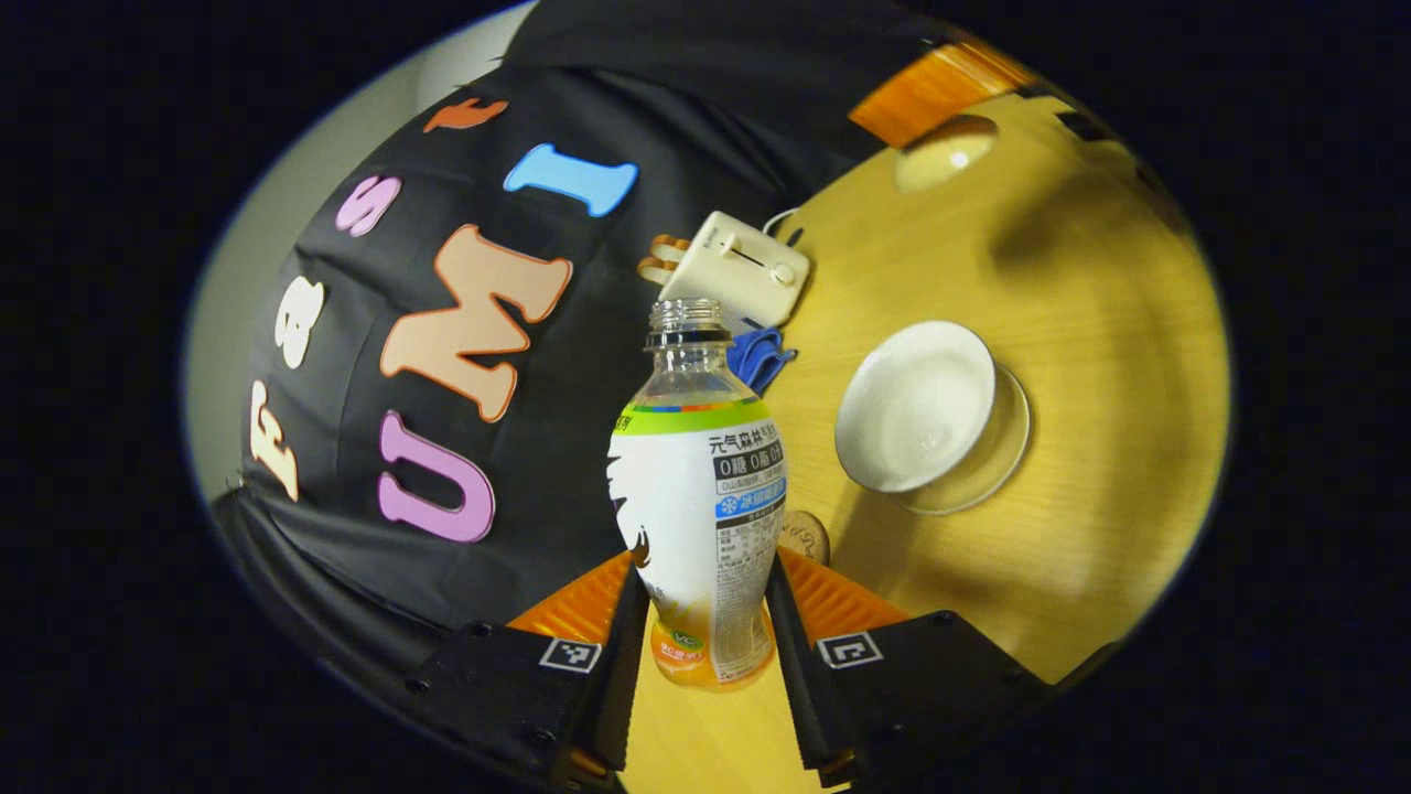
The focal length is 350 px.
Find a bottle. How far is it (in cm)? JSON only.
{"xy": [698, 478], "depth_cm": 8.7}
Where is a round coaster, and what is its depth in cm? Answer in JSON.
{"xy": [972, 481], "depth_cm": 11.4}
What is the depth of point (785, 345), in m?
0.412
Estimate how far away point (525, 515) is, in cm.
59.6
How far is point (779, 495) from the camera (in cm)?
9.9
